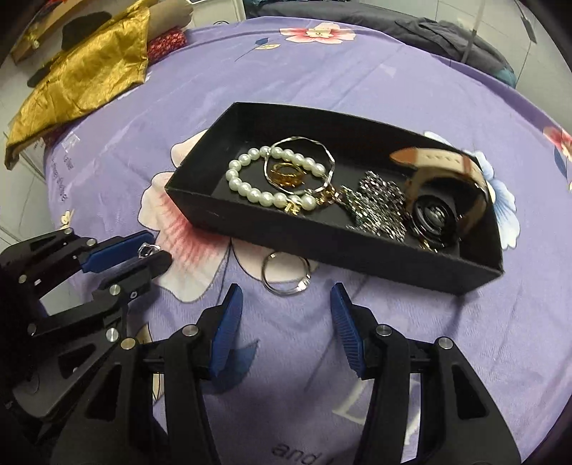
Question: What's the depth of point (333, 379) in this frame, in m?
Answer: 0.101 meters, roughly.

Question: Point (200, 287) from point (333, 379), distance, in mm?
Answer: ~99 millimeters

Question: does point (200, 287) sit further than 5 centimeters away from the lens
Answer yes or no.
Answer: yes

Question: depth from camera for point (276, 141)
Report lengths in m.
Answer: It's roughly 0.173 meters from the lens.

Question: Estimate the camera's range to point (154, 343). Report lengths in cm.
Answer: Depth: 7.0 centimeters.

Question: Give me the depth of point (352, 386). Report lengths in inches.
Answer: 3.8 inches or so.

